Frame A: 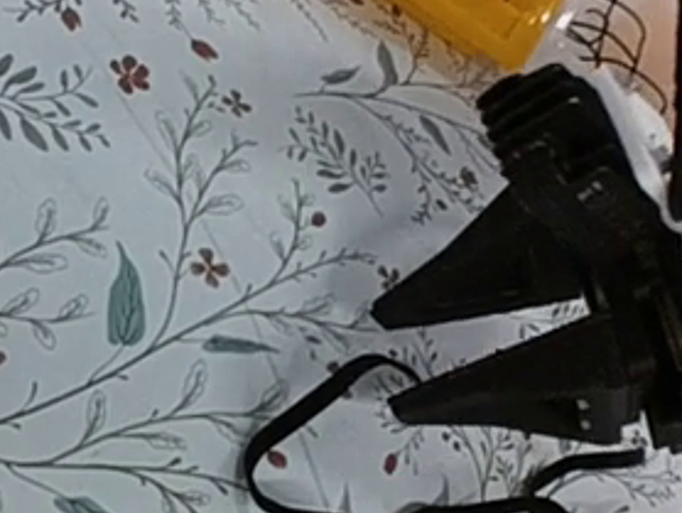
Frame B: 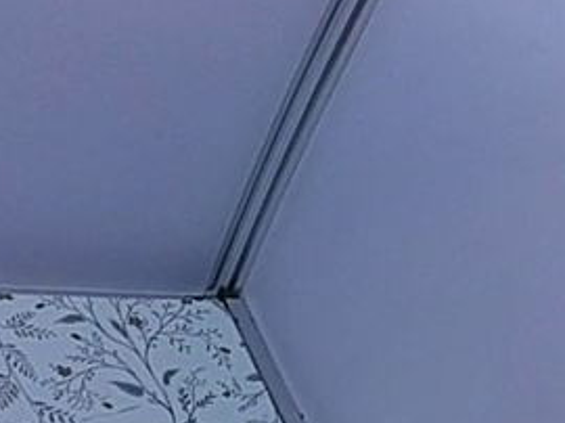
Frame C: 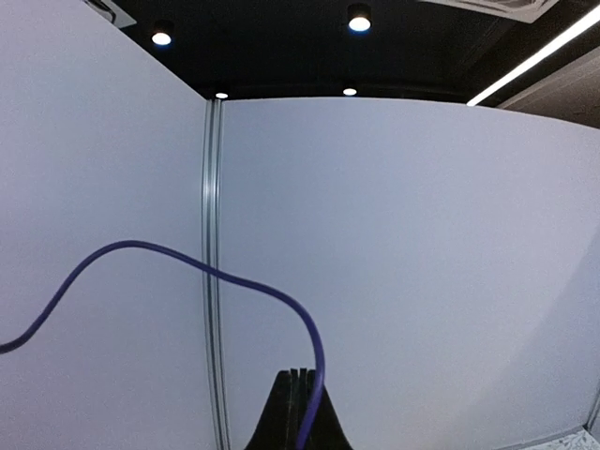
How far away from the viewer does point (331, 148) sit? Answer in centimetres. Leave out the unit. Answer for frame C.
66.9
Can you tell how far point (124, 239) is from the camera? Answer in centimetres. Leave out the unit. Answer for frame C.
39.7
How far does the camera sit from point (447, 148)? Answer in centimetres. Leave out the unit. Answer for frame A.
40.0
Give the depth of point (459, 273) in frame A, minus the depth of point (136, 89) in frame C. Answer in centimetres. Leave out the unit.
-11.8
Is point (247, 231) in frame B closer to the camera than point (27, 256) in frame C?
no
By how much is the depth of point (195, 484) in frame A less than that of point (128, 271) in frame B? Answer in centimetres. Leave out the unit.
53.1
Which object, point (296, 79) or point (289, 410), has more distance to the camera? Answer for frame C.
point (296, 79)
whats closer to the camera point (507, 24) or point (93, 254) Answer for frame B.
point (507, 24)
